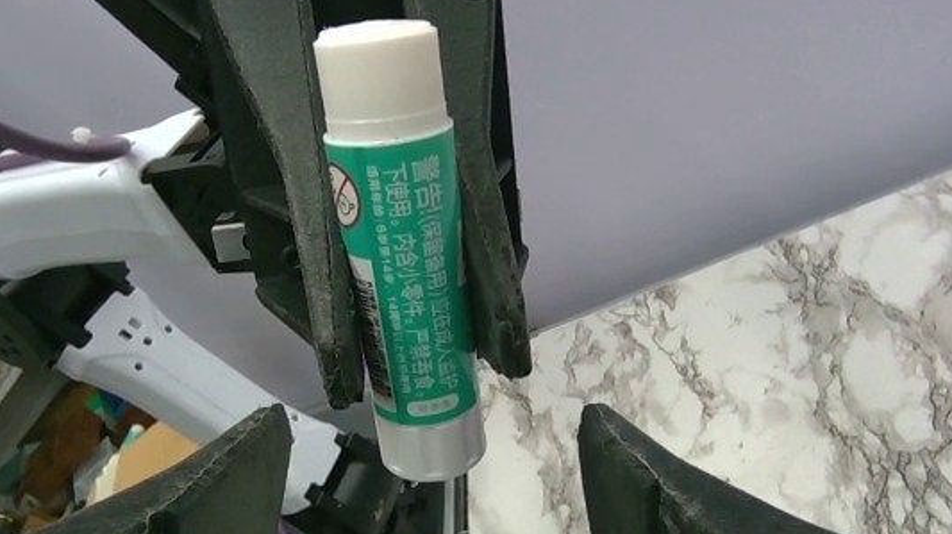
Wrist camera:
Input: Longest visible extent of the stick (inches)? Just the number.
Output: 2.9
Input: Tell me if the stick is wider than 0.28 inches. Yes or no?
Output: Yes
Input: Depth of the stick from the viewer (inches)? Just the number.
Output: 4.2
